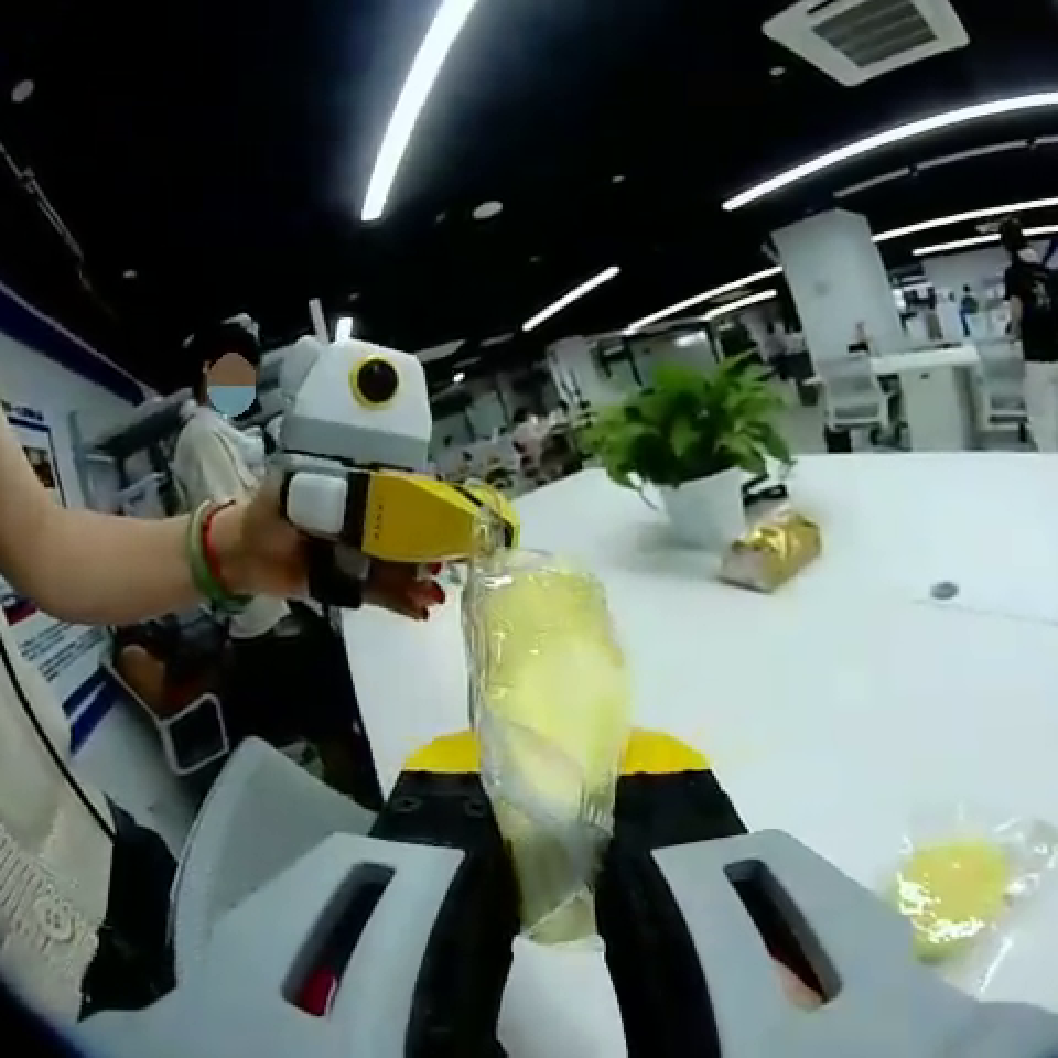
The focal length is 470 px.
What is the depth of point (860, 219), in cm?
350.4
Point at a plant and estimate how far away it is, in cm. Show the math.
Position in the image: (699, 424)
Edges: (675, 367), (691, 478)
Span in pixels = √((691 − 675)² + (478 − 367)²) = 112 px
Actual span ≈ 18.4 cm
Distance = focal length × actual span / span in pixels = 470 × 18.4 / 112 = 77.2 cm
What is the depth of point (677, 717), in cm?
42.2
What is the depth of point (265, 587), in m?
0.230
